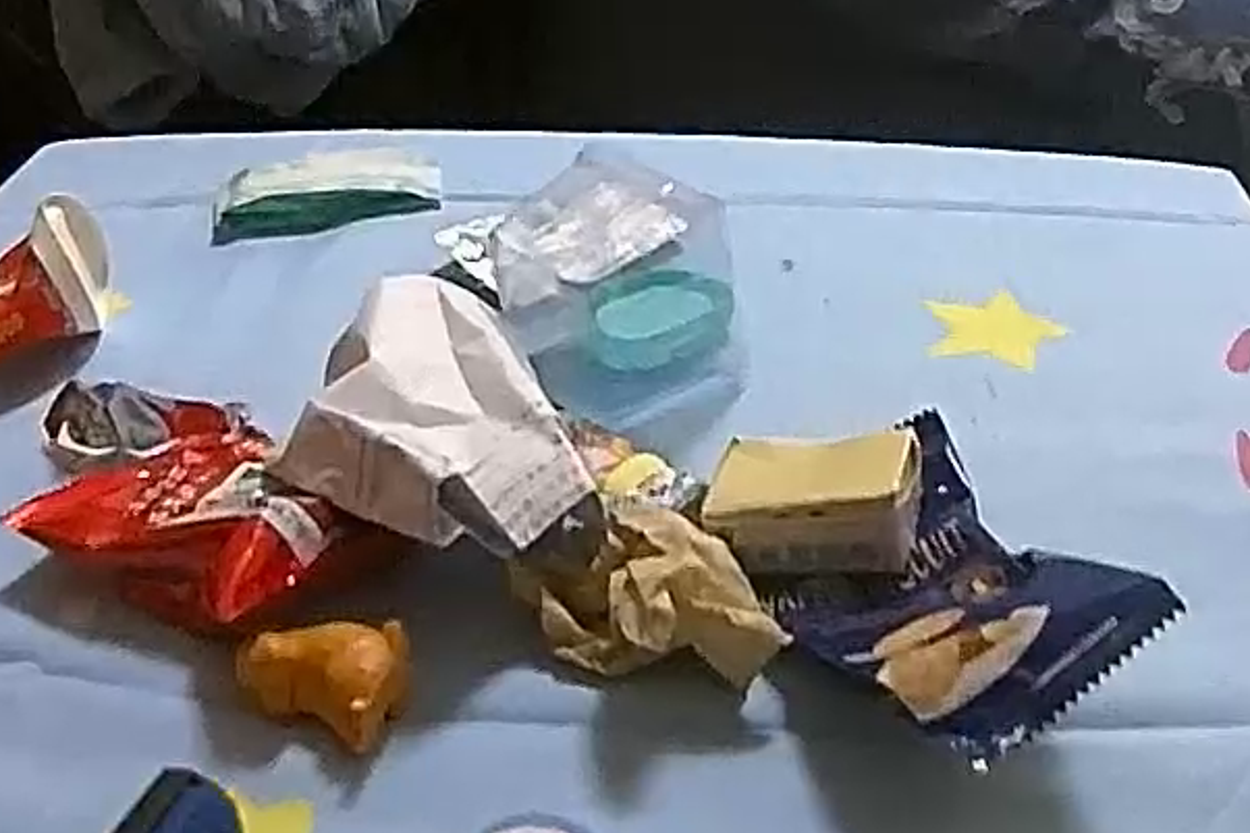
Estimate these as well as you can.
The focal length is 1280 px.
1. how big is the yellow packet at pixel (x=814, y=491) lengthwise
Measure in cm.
5.5 cm
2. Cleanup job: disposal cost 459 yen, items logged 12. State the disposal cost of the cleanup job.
459 yen
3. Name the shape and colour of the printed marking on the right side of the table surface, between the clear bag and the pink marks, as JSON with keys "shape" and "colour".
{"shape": "star", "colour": "yellow"}
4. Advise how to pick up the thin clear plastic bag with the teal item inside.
Pinch a loose fold of the plastic gently and lift slowly so the contents don't slip out.
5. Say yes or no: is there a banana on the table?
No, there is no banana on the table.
